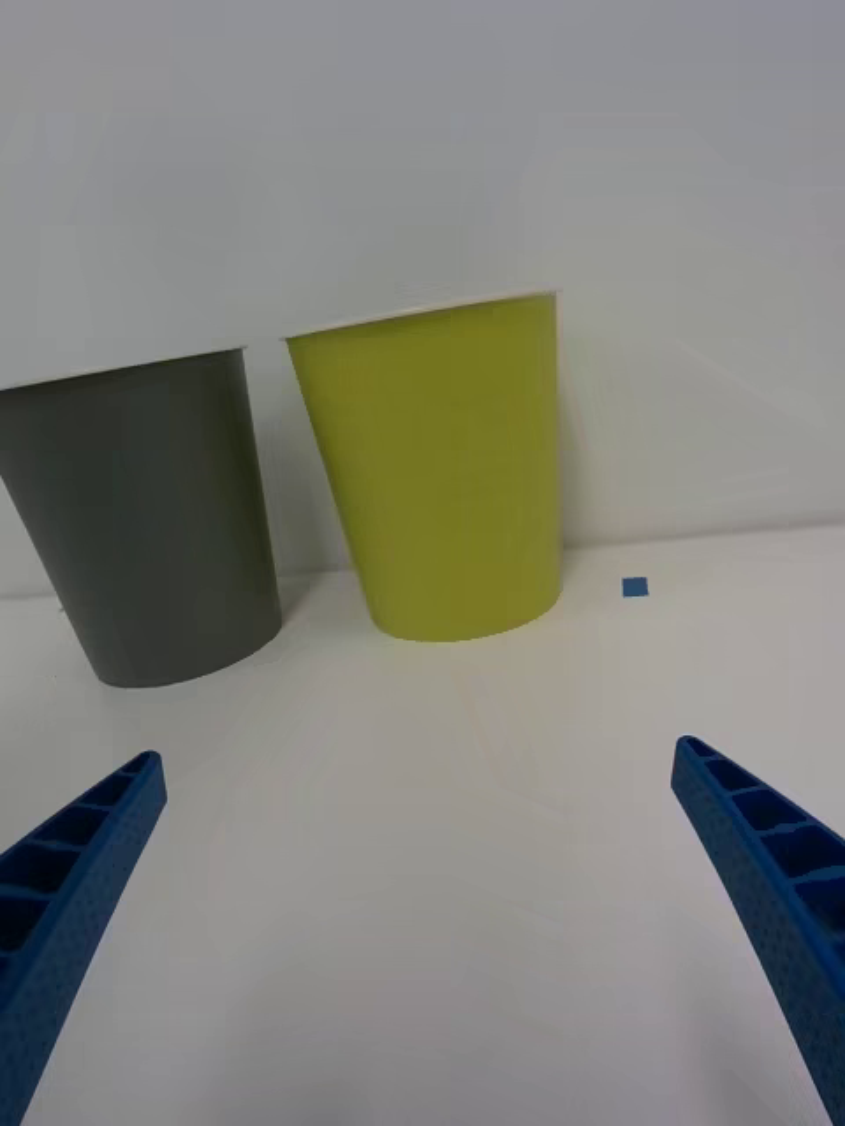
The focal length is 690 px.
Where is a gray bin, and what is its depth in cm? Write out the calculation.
Location: (150, 518)
Edges: (114, 371), (166, 684)
Size in the image = sqrt((166 - 114)^2 + (684 - 371)^2) = 317 px
Real size ≈ 22.9 cm
Depth = focal length * real size / size in the image = 690 * 22.9 / 317 = 49.8 cm
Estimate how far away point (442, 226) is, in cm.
56.9
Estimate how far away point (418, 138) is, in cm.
54.5
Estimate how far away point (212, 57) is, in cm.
55.0
